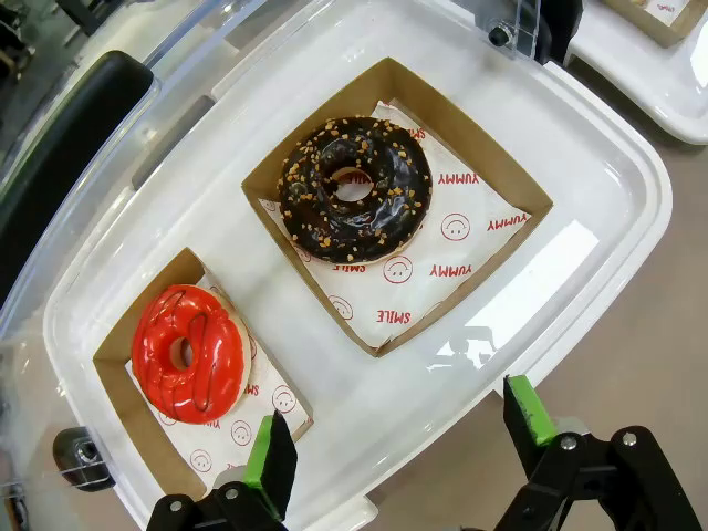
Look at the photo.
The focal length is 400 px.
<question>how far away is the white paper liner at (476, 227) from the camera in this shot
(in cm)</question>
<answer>It's about 23.1 centimeters away.</answer>
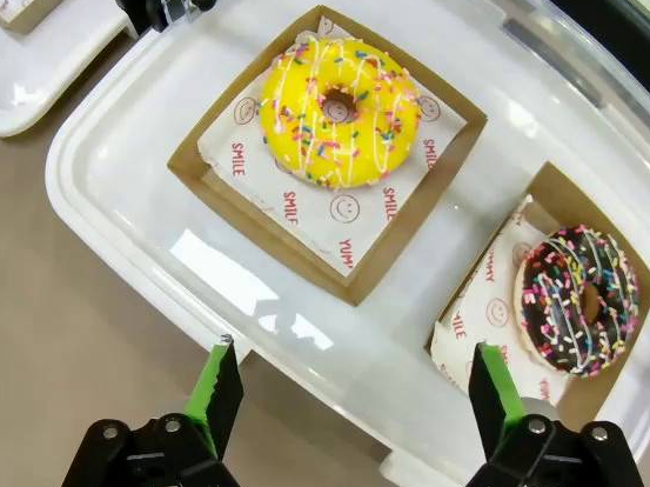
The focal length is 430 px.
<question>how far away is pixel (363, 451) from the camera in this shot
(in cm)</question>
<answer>It's about 23.9 centimeters away.</answer>
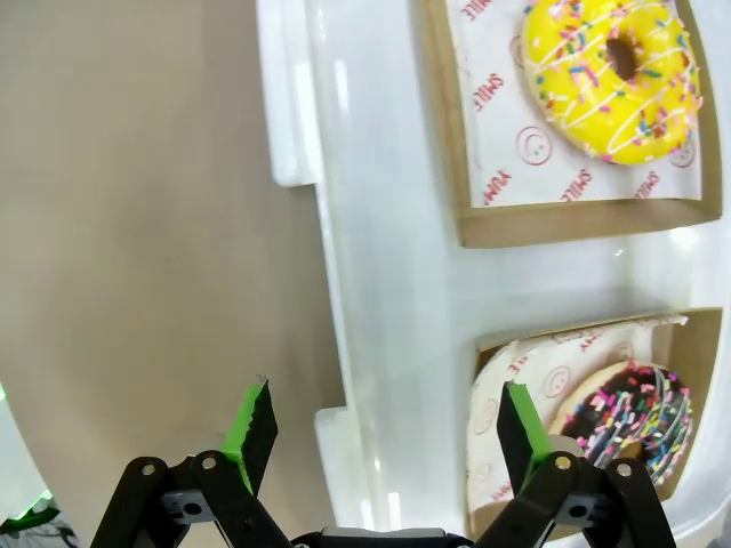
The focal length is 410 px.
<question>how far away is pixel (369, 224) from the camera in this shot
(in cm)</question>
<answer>It's about 17.4 centimeters away.</answer>
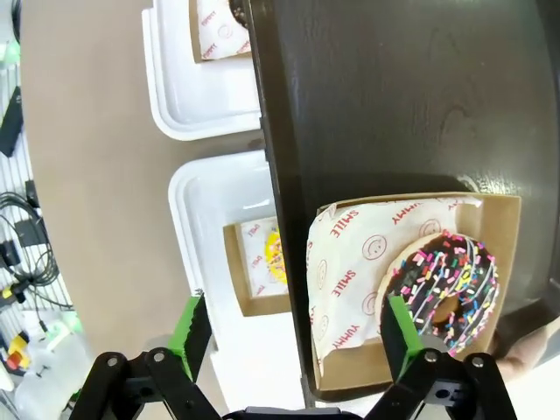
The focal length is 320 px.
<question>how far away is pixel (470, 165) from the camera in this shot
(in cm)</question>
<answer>It's about 22.4 centimeters away.</answer>
